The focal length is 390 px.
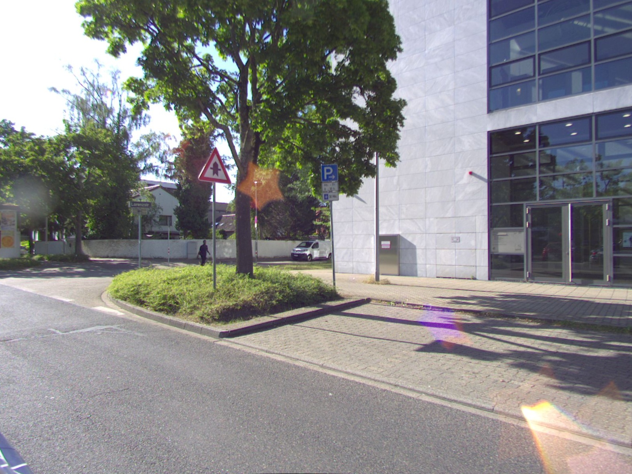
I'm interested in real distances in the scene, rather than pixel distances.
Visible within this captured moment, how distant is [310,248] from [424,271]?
70.7ft

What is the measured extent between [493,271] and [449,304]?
6.61 metres

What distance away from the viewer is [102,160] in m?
26.0

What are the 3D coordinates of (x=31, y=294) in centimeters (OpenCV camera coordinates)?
(-828, 164, 1114)

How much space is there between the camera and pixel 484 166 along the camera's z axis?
14460 mm

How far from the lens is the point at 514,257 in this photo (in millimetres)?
13836

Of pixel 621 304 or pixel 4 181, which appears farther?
pixel 4 181

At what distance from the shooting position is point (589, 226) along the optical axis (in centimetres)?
1257

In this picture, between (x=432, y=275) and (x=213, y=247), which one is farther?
(x=213, y=247)

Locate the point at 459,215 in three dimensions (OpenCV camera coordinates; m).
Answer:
(5.33, -0.77, 14.97)

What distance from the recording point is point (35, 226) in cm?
3588

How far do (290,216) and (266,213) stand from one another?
3613 mm

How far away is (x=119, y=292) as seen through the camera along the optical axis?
956 centimetres

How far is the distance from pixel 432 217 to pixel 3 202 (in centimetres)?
2983

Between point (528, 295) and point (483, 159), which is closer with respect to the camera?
point (528, 295)

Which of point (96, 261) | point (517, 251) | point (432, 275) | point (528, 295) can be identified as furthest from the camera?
point (96, 261)

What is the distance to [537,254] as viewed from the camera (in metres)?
13.4

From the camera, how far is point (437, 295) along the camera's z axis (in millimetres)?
10253

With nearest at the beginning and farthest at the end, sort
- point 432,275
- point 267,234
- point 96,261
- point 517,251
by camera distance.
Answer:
1. point 517,251
2. point 432,275
3. point 96,261
4. point 267,234

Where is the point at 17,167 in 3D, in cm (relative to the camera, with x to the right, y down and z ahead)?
(-1816, -412, 2324)

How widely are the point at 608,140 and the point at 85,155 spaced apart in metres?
27.6

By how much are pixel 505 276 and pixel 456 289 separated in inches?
222

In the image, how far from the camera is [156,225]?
1880 inches
